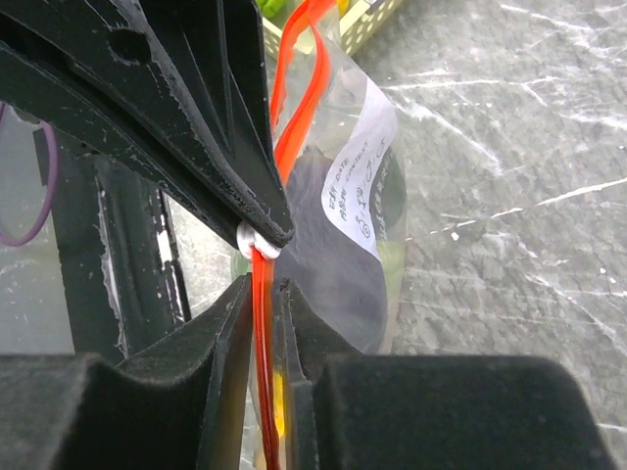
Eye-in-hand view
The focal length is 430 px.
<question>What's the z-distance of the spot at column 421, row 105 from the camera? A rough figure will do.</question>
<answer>0.41 meters</answer>
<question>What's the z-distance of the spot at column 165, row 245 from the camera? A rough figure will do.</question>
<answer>0.41 meters</answer>
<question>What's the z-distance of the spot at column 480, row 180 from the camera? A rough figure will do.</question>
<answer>0.40 meters</answer>
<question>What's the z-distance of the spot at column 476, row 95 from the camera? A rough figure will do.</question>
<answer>0.41 meters</answer>
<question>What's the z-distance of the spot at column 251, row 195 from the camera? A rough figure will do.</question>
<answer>0.13 meters</answer>
